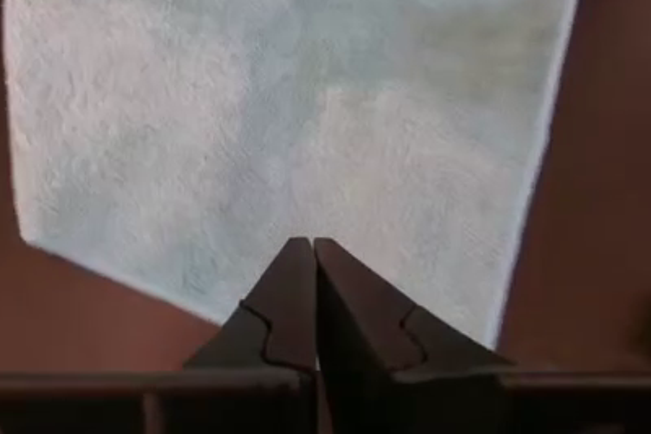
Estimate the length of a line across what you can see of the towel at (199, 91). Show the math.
True size ≈ 28.6 cm
Edge pixels: (5, 75), (548, 121)
Size in the image = √((548 - 5)² + (121 - 75)²) = 545 px
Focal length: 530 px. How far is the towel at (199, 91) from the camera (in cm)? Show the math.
Distance from the camera = focal length · true size / size in the image = 530 · 28.6 / 545 = 27.8 cm
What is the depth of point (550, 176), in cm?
26.6
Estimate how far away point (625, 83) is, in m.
0.28
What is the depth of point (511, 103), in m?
0.28
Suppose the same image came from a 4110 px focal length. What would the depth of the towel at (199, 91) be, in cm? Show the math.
Distance from the camera = focal length · true size / size in the image = 4110 · 28.6 / 545 = 215.7 cm
